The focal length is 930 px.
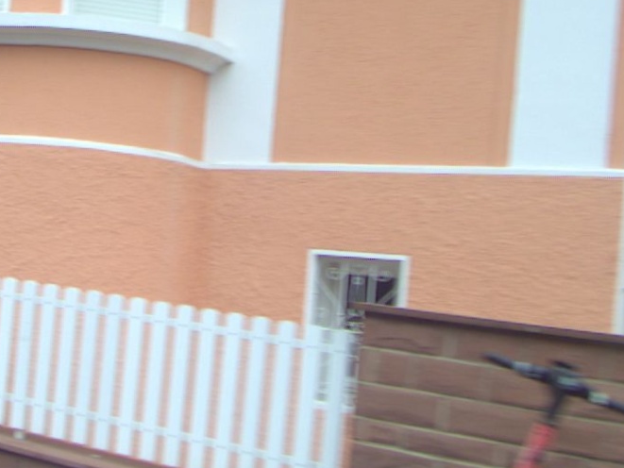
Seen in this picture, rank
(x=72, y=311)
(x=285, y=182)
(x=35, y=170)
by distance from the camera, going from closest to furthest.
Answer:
(x=72, y=311), (x=35, y=170), (x=285, y=182)

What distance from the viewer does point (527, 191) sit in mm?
6283

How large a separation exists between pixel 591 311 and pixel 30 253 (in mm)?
3540

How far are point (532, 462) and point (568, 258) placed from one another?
8.50 ft

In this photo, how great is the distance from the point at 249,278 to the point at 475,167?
163cm

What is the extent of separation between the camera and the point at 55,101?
246 inches

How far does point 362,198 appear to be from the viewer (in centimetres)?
652

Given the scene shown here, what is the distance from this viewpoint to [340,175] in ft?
21.5

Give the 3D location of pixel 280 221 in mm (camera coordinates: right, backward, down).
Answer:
(-231, -6620, -86)

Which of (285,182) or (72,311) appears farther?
(285,182)

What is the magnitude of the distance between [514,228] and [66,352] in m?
2.95

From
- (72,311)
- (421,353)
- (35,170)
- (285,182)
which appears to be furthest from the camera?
(285,182)

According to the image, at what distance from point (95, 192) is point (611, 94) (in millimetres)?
3260

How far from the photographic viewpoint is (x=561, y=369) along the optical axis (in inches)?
153

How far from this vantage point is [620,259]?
6.11 metres

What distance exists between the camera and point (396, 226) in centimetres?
646

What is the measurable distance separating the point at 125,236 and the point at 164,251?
0.32 m

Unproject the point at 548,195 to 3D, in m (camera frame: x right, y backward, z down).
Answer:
(1.40, -6.24, -0.22)

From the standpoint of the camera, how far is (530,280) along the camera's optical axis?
6.22 meters

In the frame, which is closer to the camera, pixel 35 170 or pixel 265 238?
pixel 35 170

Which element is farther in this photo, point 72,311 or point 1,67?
point 1,67

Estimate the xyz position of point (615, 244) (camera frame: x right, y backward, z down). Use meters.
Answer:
(1.74, -6.13, 0.07)

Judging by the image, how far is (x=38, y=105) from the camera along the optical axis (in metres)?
6.24
